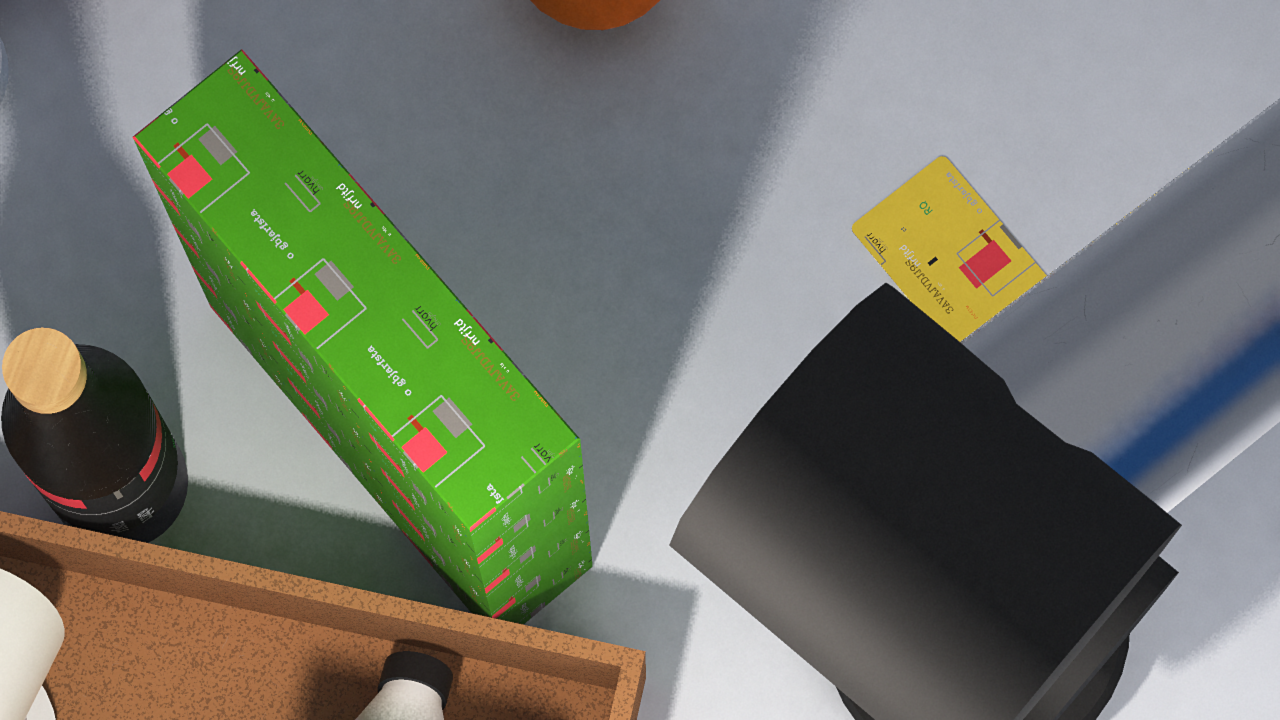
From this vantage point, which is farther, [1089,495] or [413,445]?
[413,445]

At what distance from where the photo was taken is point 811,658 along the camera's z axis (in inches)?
45.37

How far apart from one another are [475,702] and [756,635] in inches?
4.91

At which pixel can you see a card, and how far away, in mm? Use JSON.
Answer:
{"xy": [947, 249], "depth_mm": 1814}

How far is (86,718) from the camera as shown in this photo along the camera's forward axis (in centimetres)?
176.8

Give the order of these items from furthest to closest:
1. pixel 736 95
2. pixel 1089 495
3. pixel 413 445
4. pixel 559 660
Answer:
pixel 736 95 > pixel 559 660 > pixel 413 445 > pixel 1089 495

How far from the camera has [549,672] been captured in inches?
69.38

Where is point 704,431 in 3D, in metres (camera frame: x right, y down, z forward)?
(0.028, 0.031, 1.798)

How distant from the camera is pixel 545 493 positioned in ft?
5.111

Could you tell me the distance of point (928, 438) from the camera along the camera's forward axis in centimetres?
112.2

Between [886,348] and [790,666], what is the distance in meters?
0.655

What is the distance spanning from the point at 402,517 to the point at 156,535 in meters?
0.123

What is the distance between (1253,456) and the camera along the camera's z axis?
179.4cm

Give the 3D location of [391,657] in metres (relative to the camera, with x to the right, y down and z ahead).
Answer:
(-0.105, 0.126, 1.742)

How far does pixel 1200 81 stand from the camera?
1832 millimetres

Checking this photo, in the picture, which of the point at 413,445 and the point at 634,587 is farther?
the point at 634,587

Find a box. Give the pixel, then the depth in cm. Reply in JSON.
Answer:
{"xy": [371, 345], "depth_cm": 152.5}

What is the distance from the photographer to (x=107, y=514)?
170.9cm

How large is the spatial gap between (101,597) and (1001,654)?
746mm
